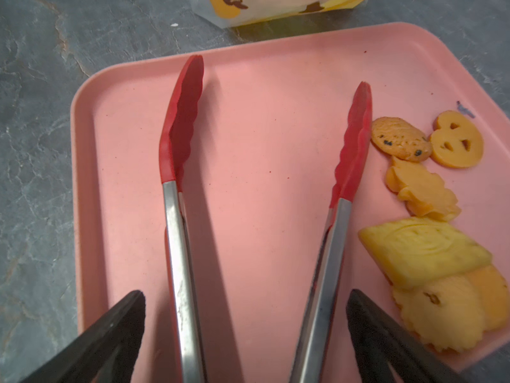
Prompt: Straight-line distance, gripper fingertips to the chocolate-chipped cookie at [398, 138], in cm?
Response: About 14.1 cm.

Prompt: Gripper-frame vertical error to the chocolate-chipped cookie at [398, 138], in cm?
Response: 4.9 cm up.

